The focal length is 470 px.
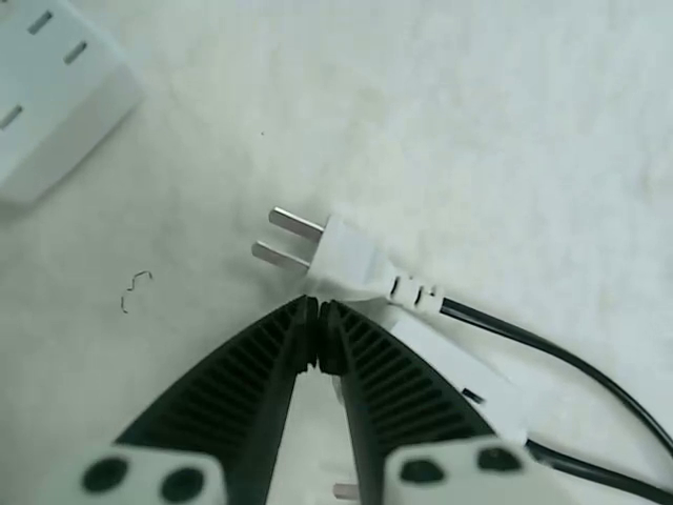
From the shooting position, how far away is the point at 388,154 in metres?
0.15

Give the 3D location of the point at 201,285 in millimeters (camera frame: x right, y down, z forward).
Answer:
(-43, 10, 144)

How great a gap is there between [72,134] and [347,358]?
0.10 metres

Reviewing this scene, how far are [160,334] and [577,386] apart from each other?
13.1 centimetres

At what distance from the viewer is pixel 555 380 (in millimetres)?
151

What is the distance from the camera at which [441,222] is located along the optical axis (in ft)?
0.48

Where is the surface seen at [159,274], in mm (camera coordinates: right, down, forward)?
(-56, 6, 143)

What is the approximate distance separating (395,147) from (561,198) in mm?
54

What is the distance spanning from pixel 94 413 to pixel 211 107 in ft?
0.32

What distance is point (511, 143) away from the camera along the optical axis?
148mm

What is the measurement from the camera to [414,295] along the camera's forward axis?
0.442 feet

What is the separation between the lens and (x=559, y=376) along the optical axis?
0.15 m

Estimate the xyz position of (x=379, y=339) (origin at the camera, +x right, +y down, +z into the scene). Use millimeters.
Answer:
(8, 21, 115)

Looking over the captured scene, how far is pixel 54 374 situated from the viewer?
0.464ft

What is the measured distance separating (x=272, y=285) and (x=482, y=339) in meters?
0.07

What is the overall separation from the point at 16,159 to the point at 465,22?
0.438 ft

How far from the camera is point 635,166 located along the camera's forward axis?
15.0 centimetres

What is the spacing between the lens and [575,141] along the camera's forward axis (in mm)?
149
